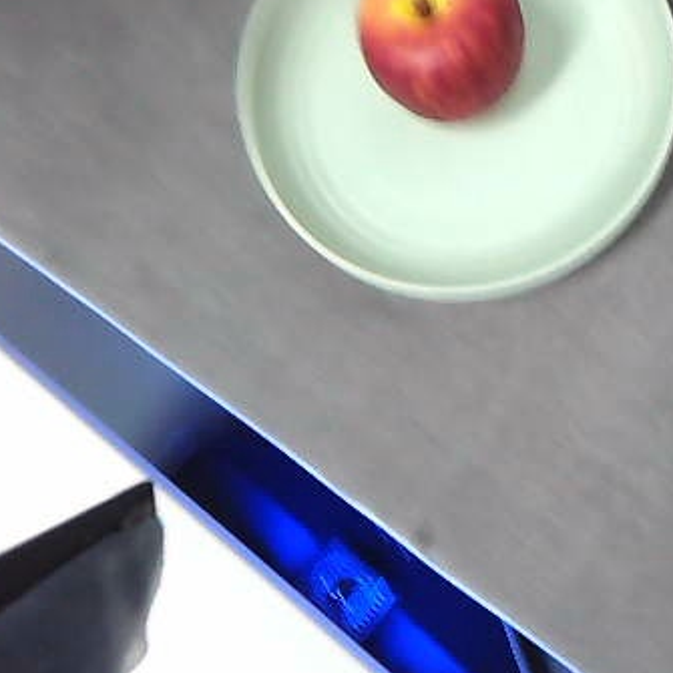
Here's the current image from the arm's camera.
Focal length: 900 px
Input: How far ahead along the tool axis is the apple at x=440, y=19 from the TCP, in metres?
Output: 0.272
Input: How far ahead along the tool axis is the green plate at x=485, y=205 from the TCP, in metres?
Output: 0.297
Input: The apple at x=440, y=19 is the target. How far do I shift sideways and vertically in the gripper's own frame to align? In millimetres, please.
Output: 12 to the left, then 58 up
